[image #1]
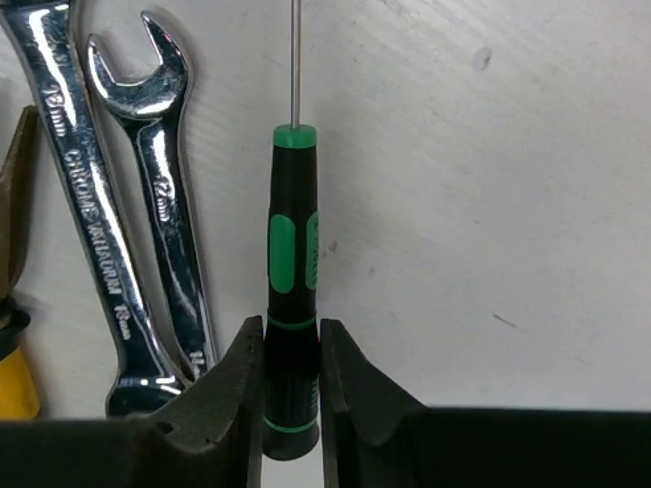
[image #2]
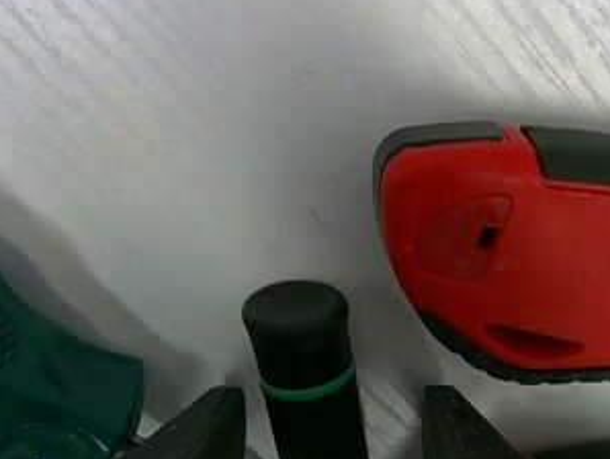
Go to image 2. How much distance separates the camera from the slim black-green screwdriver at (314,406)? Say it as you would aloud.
One hundred thirty-one millimetres.

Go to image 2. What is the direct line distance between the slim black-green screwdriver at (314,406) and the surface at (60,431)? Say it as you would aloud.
Forty millimetres.

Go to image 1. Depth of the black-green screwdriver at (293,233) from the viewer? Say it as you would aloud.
One hundred twenty millimetres.

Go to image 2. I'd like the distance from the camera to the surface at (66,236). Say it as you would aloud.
One hundred thirty-six millimetres.

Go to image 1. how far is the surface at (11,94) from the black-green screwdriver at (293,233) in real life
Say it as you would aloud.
Seventy-seven millimetres.

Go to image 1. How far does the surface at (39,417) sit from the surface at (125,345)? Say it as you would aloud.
Fifty-two millimetres.

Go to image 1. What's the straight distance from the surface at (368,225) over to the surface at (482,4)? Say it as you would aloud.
Sixty-one millimetres.

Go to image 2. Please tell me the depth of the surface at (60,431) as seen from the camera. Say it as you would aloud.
One hundred twenty-three millimetres.

